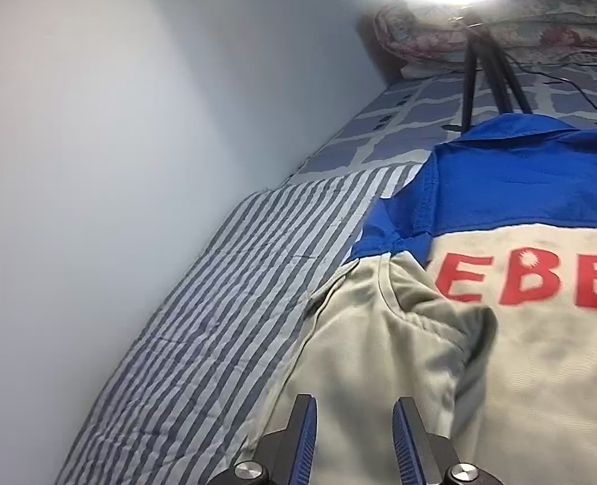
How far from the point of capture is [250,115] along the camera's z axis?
673mm

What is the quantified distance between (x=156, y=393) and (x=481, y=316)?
317 millimetres

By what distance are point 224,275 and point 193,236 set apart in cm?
17.2

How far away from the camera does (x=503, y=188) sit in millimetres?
294

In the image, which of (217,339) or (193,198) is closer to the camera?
(217,339)

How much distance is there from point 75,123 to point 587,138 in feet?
2.10

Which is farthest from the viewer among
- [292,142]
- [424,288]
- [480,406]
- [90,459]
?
[292,142]

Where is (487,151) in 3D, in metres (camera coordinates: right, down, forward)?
(0.204, -0.111, 0.345)

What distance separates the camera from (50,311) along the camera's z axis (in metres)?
0.39

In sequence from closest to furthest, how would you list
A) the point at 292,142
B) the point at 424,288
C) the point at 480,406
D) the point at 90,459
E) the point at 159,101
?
the point at 480,406, the point at 424,288, the point at 90,459, the point at 159,101, the point at 292,142

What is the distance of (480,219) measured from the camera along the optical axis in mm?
282

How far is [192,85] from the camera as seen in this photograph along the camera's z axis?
573mm

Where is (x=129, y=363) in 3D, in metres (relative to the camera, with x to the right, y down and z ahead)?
(-0.227, 0.146, 0.406)

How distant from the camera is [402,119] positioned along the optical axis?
60.9 centimetres

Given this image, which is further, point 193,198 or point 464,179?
point 193,198

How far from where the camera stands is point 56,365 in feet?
1.27

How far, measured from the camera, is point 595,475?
9.7cm

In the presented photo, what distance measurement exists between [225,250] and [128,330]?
0.20 m

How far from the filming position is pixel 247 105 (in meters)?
0.67

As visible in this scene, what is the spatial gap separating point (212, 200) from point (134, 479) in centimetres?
46.0

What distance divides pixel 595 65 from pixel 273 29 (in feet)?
2.43

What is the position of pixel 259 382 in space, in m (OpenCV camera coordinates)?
(-0.034, 0.113, 0.271)

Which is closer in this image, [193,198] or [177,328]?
[177,328]
